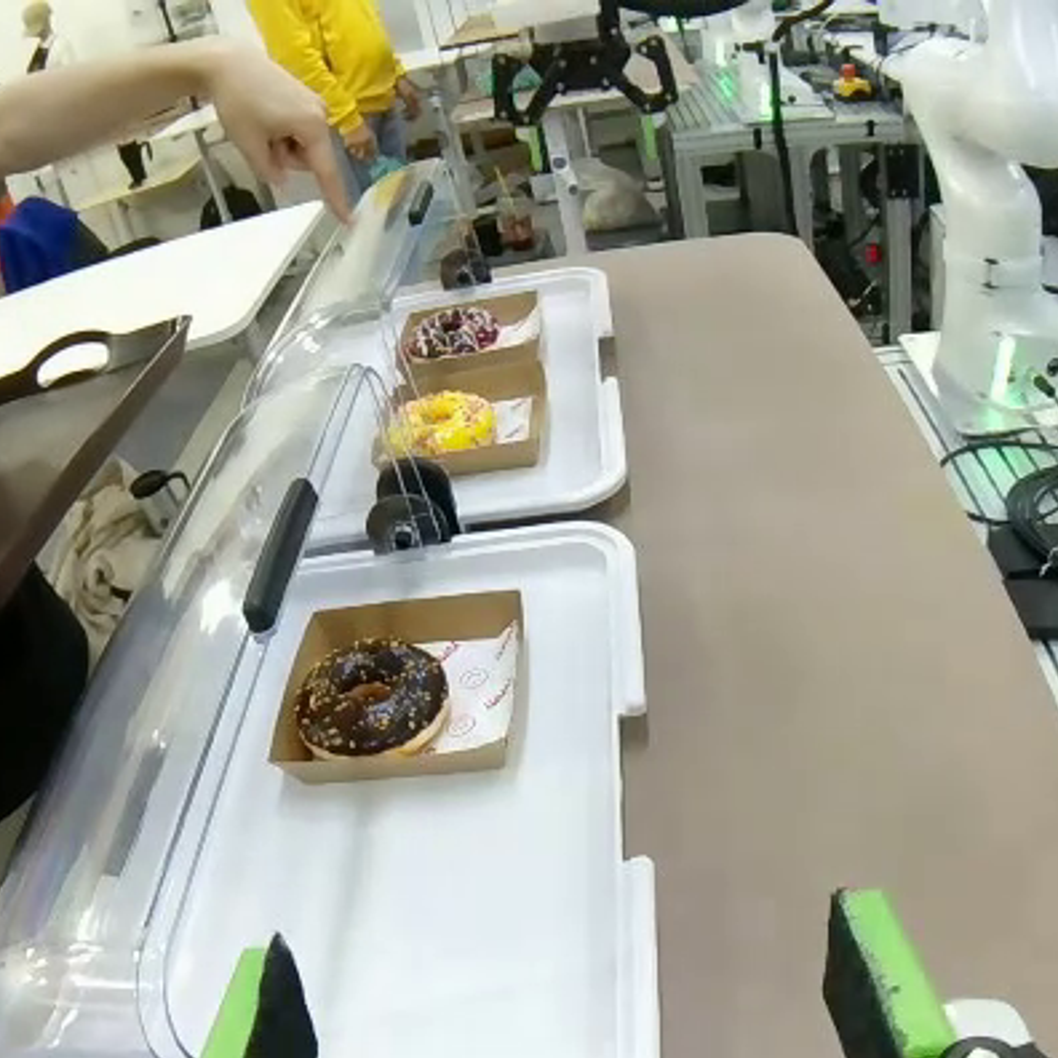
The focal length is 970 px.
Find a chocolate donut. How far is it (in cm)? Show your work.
Pixel: (372, 701)
Edge pixels: (297, 698), (447, 698)
Size in the image = 447 - 297 = 150 px
Actual size ≈ 9.1 cm
Depth = focal length · actual size / size in the image = 970 · 9.1 / 150 = 58.8 cm
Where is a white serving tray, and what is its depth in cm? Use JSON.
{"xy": [466, 915], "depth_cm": 47.8}
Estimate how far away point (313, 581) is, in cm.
68.8
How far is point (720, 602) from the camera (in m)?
0.613
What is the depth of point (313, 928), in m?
0.491
